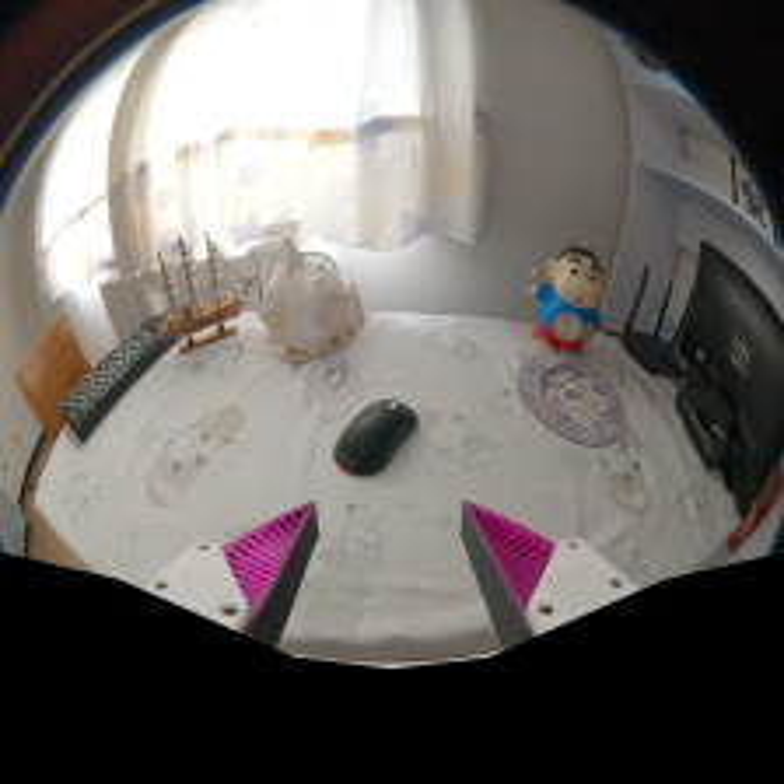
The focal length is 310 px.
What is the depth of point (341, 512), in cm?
31.5
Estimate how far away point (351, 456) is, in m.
0.351
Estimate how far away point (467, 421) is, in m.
0.424
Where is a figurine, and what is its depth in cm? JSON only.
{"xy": [568, 316], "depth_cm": 50.8}
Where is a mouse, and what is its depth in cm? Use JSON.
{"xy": [372, 439], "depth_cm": 36.2}
